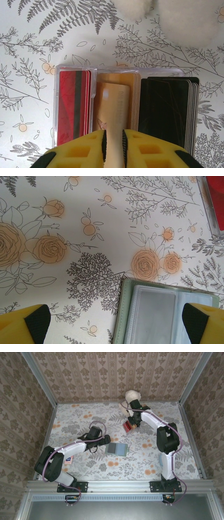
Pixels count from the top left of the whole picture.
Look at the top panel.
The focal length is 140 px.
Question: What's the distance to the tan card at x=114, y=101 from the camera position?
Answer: About 4.4 inches from the camera.

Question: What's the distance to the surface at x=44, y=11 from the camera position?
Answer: About 6.2 inches from the camera.

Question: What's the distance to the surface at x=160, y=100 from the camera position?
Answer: About 4.1 inches from the camera.

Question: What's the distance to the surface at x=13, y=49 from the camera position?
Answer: About 6.2 inches from the camera.

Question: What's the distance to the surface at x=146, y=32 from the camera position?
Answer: About 6.4 inches from the camera.

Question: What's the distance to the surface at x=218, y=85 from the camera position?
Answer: About 6.7 inches from the camera.

